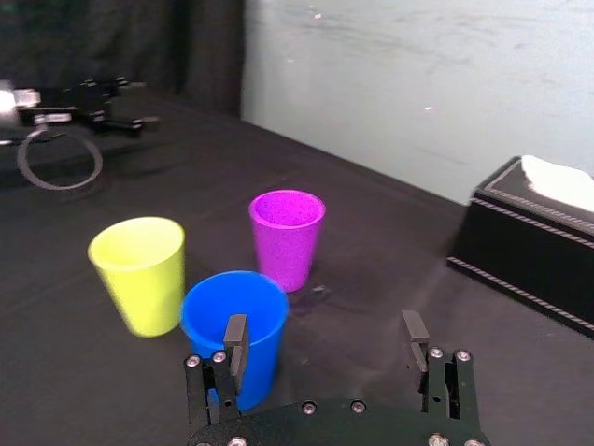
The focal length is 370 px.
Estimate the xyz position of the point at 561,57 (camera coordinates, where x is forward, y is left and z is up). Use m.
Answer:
(0.574, -0.417, 0.261)

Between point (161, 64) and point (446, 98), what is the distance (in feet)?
2.234

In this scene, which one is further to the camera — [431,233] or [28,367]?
[431,233]

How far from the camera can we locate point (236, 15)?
0.871 meters

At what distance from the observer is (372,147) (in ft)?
2.912

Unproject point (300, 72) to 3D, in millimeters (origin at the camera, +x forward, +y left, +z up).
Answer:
(958, -8, 391)

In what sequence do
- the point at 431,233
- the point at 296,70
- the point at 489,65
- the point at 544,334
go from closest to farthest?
the point at 544,334, the point at 431,233, the point at 489,65, the point at 296,70

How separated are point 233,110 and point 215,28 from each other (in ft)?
0.650

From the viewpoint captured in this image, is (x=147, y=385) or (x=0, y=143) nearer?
(x=147, y=385)

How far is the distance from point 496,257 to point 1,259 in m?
0.492

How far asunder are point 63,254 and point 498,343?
427mm

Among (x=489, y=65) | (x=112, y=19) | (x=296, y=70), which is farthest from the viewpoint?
(x=296, y=70)

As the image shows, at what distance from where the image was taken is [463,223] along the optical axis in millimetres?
366

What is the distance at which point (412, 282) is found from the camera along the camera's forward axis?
37.2cm

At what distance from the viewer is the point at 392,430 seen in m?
0.114

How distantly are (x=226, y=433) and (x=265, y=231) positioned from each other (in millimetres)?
198

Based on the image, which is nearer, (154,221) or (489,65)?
(154,221)

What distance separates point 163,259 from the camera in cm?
25.9

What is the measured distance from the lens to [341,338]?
30.9 cm

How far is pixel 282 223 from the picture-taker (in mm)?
365

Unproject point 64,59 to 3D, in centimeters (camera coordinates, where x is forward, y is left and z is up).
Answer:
(78.4, 49.3, 34.7)

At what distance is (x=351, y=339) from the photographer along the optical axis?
308 millimetres

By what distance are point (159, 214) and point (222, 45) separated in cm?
63.2
